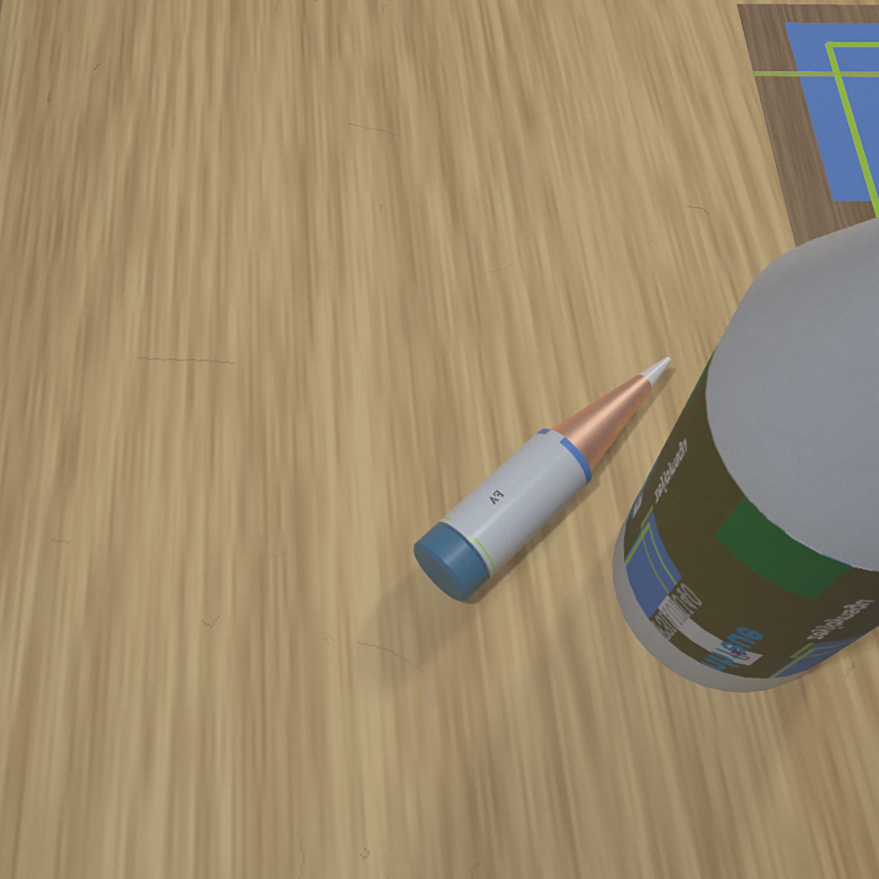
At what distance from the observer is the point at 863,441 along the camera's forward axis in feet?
0.44

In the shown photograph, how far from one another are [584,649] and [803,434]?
10.8 centimetres

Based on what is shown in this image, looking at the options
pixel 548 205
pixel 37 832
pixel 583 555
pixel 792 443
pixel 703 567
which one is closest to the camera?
pixel 792 443

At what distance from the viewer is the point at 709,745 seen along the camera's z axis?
0.732ft

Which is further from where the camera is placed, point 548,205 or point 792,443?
point 548,205

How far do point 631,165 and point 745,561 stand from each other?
0.17 m

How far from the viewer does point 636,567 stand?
21.7cm

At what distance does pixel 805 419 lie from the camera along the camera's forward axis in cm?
14.0

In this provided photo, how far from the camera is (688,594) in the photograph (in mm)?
196

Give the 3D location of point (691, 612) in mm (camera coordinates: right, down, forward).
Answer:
(53, 37, 200)

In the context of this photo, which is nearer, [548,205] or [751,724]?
[751,724]

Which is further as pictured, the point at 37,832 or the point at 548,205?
the point at 548,205

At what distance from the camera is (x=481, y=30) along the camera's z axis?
0.33 m

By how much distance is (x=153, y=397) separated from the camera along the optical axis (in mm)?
262

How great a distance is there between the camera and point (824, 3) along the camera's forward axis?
0.34m

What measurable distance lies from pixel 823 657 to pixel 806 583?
0.05 meters

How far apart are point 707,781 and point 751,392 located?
0.373 feet

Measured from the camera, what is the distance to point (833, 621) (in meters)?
0.18

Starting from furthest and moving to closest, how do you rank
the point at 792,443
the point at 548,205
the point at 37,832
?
the point at 548,205 > the point at 37,832 > the point at 792,443

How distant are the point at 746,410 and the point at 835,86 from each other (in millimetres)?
229

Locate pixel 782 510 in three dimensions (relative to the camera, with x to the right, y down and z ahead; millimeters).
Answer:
(55, 11, 151)

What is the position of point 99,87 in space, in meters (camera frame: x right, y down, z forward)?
(-0.113, -0.118, 0.315)

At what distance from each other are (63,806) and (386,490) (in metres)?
0.11
